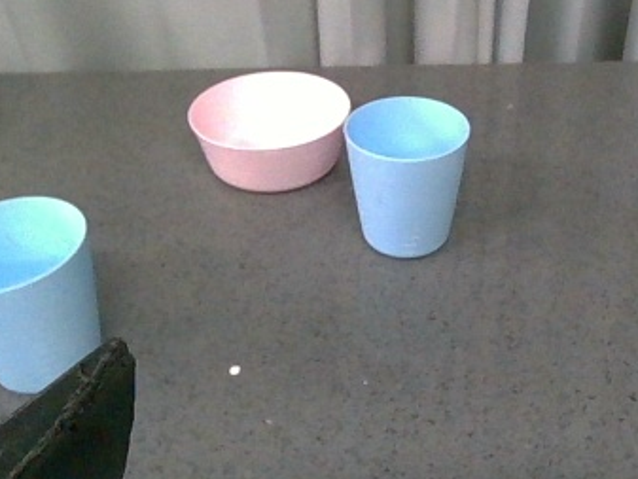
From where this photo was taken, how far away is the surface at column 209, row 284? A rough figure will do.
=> About 48 cm.
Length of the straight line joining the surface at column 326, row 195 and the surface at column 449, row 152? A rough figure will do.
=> About 14 cm.
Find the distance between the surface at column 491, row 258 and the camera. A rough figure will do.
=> About 48 cm.
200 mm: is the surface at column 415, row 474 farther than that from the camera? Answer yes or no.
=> Yes.
